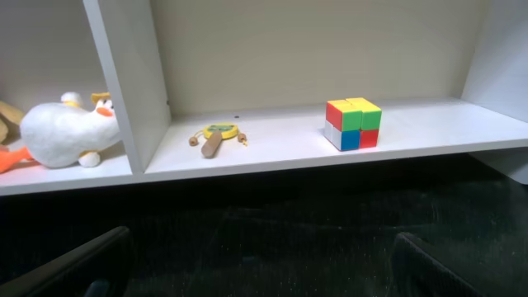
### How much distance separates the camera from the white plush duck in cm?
30.4 centimeters.

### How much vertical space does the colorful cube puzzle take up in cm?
5.0 centimeters.

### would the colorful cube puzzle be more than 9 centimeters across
No.

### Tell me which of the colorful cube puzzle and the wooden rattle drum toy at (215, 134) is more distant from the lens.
The wooden rattle drum toy.

